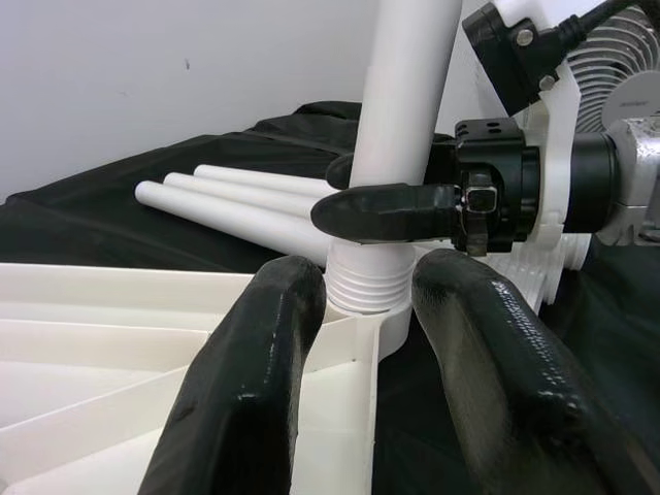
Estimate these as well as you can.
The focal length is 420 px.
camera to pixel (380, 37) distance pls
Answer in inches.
About 7.1 in.
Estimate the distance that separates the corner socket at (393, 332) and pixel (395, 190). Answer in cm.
About 7.8 cm.
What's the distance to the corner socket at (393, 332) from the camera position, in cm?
Around 22.1 cm.
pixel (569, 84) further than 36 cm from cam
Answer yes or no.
No.
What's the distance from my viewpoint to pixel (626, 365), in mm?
Somewhere near 222 mm.
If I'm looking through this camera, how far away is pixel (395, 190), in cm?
18.7 cm, roughly.
